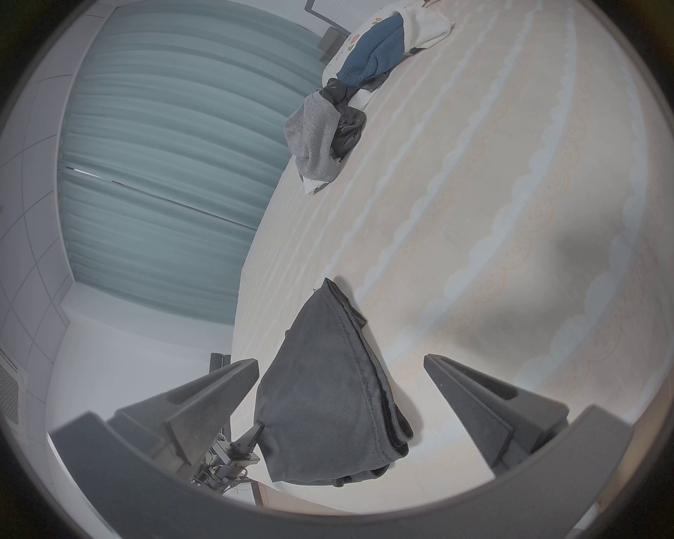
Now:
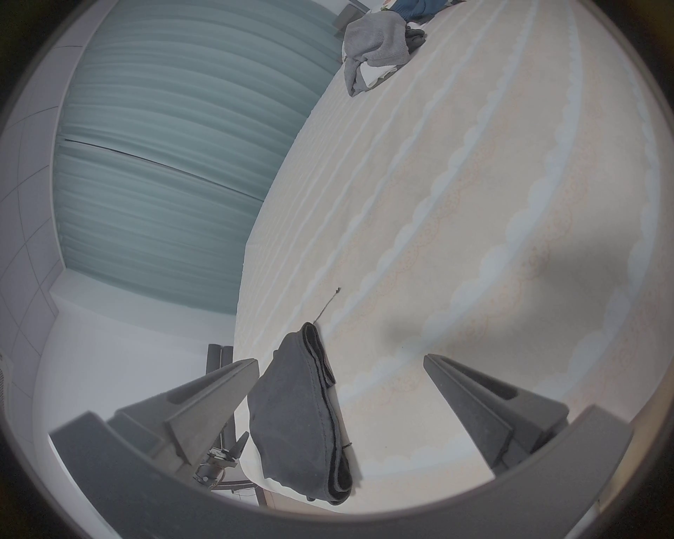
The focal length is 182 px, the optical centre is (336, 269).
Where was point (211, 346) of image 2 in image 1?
[213, 355]
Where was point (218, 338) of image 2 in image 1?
[220, 347]
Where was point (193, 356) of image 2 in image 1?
[196, 362]
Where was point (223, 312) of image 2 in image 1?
[224, 323]
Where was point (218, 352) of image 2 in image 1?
[220, 361]
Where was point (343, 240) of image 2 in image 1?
[276, 350]
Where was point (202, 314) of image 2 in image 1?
[204, 325]
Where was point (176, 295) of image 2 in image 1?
[180, 309]
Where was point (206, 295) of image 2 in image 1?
[208, 309]
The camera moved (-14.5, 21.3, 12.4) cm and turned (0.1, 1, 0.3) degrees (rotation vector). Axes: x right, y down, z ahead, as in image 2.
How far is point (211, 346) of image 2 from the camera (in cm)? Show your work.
Match in image 1: (213, 355)
Lens distortion: too large to triangulate
Estimated depth ≈ 181.1 cm
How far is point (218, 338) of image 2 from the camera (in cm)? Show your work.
Match in image 1: (220, 347)
Lens distortion: too large to triangulate
Estimated depth ≈ 192.3 cm
